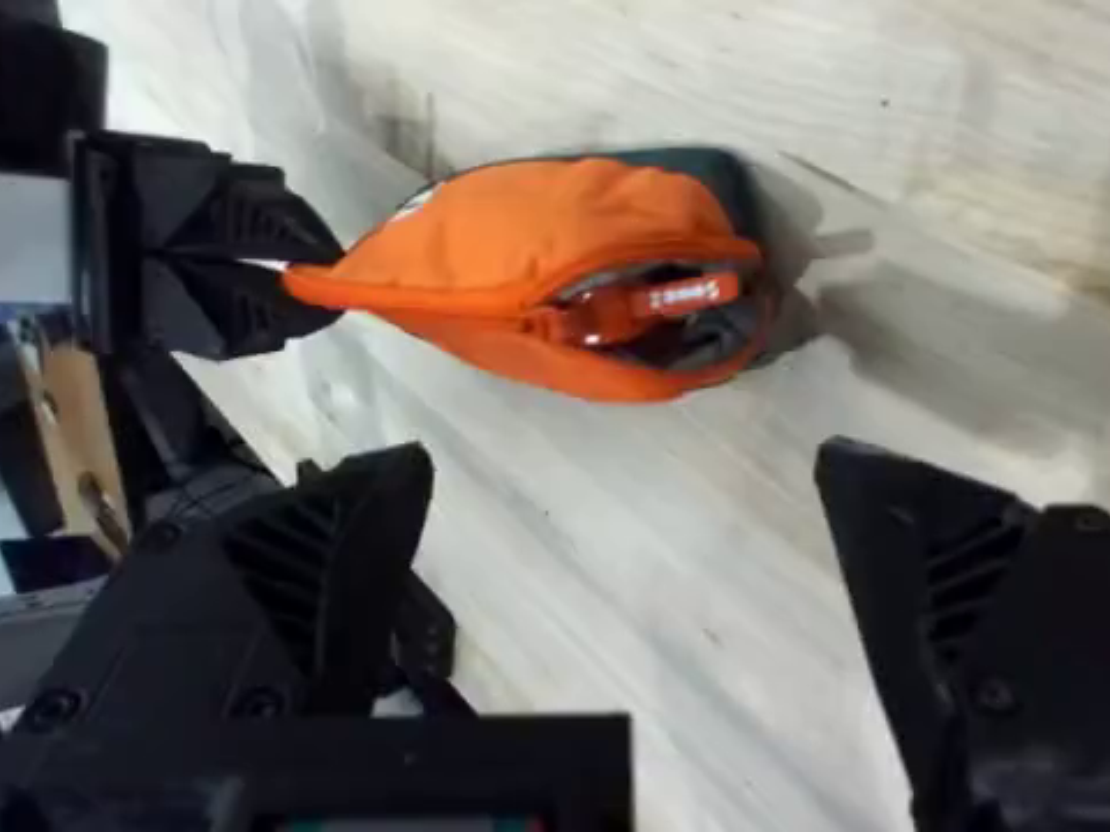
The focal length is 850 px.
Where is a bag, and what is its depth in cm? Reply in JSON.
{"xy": [570, 266], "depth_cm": 24.0}
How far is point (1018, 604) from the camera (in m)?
0.121
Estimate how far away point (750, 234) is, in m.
0.293
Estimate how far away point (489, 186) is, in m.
0.299
